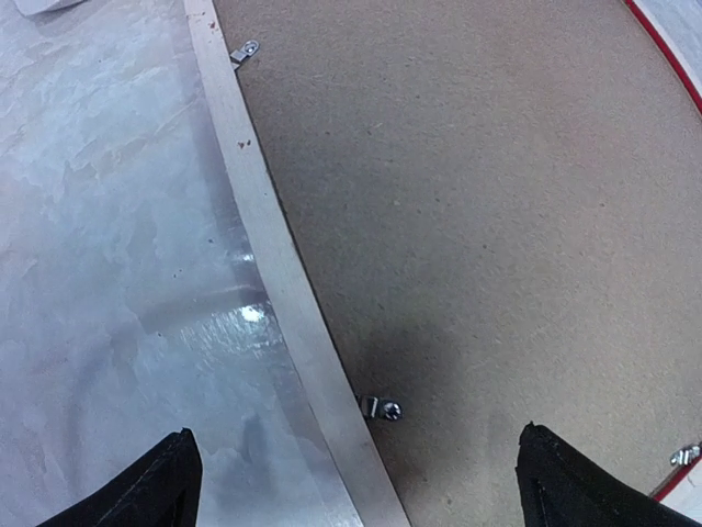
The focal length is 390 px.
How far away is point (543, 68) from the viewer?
6.97 inches

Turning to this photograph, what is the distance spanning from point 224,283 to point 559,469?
0.440 feet

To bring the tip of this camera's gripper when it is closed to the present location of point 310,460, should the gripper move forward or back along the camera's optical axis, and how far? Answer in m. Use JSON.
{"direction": "forward", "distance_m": 0.047}

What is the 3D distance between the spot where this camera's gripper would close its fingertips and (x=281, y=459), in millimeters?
61

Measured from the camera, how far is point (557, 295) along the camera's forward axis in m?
0.151

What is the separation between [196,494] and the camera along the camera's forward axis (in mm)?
91

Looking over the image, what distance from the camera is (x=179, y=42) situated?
0.578ft

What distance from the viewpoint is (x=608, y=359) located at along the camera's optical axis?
14.7 centimetres

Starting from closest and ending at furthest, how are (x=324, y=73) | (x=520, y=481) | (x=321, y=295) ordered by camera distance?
(x=520, y=481), (x=321, y=295), (x=324, y=73)

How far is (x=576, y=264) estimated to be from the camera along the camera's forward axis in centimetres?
15.4

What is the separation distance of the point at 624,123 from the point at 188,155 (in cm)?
23.6

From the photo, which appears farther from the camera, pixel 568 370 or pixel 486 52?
pixel 486 52

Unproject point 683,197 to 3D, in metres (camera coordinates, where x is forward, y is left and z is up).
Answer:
(0.171, -0.200, 0.041)

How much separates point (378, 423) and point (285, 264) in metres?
0.069

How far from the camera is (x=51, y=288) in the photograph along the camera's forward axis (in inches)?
5.73

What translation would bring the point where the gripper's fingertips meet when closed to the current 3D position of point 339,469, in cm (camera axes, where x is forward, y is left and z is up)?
(3.1, 0.6, -2.2)

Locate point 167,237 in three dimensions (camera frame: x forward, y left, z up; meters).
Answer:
(0.154, 0.080, 0.012)

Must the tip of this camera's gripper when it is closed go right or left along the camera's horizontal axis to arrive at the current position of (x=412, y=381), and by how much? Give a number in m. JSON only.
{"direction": "right", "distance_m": 0.022}

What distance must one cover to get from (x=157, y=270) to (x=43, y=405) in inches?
3.61

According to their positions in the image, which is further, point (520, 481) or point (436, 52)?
point (436, 52)

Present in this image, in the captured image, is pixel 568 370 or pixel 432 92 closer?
pixel 568 370

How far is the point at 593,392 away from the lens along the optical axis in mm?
143

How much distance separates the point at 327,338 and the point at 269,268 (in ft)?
0.110

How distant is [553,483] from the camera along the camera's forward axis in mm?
72

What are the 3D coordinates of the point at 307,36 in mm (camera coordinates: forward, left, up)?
(170, 22, 113)

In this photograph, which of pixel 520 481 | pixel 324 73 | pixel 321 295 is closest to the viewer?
pixel 520 481
